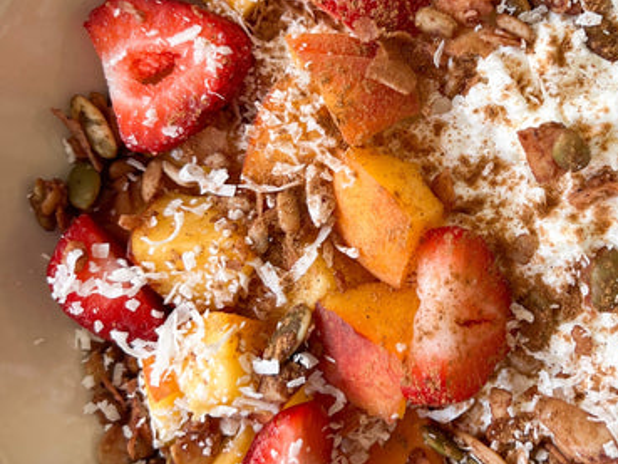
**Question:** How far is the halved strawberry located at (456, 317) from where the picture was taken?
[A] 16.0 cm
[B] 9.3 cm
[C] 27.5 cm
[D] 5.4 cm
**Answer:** C

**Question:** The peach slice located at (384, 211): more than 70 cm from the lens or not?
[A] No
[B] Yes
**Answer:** A

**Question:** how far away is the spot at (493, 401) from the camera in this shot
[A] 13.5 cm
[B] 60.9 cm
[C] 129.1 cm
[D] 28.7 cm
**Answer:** D

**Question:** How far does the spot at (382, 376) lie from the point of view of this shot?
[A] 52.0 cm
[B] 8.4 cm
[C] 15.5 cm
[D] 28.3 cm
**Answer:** D

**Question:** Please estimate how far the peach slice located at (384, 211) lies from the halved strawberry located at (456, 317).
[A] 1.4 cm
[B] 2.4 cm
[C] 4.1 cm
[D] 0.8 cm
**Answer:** B

